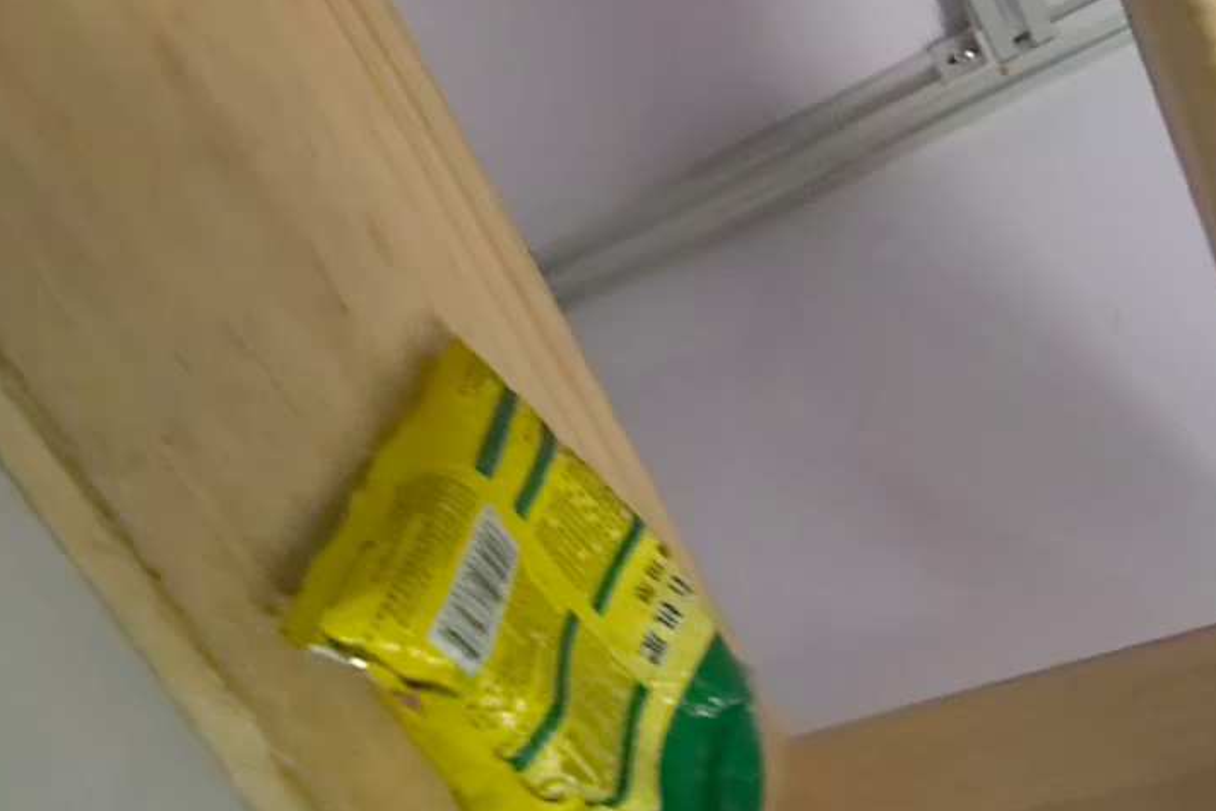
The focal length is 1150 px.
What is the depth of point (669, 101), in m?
0.62
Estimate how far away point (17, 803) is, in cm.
40.5
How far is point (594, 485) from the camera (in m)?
0.31
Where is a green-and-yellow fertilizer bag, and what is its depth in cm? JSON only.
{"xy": [495, 587], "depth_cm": 26.8}
